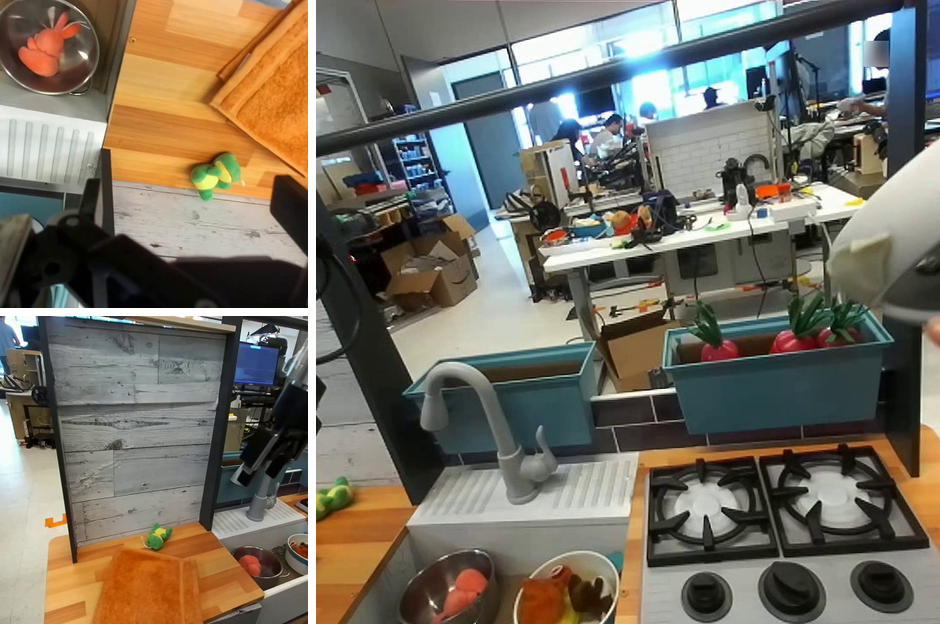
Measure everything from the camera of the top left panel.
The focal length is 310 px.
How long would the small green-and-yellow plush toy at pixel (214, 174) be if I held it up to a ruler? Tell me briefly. That's around 6.2cm.
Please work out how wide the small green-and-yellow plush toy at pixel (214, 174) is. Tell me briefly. I'd estimate 4.2cm.
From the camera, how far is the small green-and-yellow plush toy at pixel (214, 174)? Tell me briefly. Looks like 40.0cm.
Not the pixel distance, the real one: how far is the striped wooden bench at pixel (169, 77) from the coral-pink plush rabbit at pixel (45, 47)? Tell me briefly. The distance is about 15.7cm.
